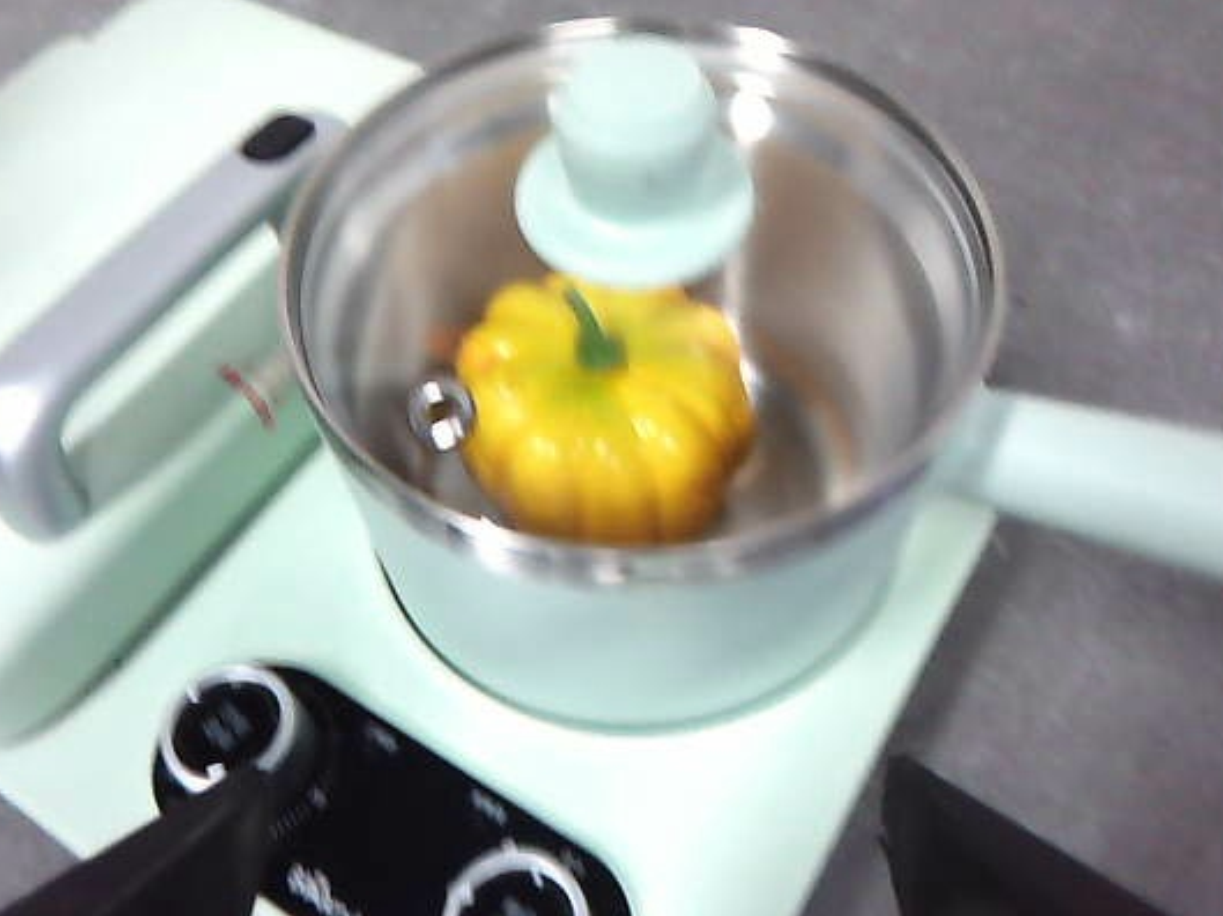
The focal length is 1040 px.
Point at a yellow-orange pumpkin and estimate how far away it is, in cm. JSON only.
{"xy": [613, 422], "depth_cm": 26.2}
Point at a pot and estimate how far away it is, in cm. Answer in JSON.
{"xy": [648, 618], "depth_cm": 21.3}
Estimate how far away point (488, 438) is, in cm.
26.7
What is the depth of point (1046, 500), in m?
0.237
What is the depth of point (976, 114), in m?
0.462
